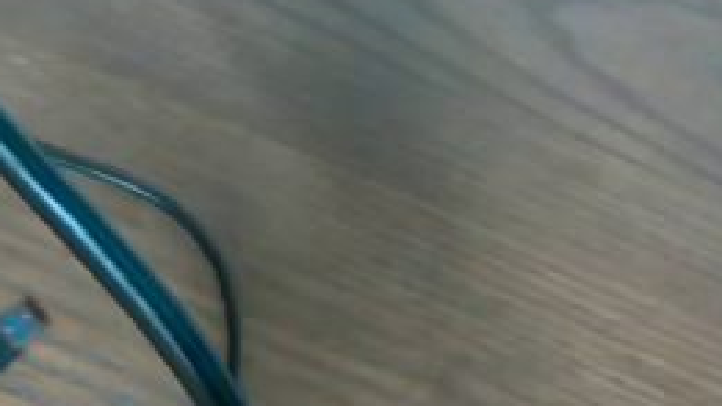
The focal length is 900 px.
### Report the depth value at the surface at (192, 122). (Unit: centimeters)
34.7 cm

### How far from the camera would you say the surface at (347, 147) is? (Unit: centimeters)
35.9 cm

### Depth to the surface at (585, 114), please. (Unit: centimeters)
39.3 cm

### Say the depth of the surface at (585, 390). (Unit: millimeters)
344 mm

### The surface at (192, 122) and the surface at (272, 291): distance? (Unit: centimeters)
7.3 cm

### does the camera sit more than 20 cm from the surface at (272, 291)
yes

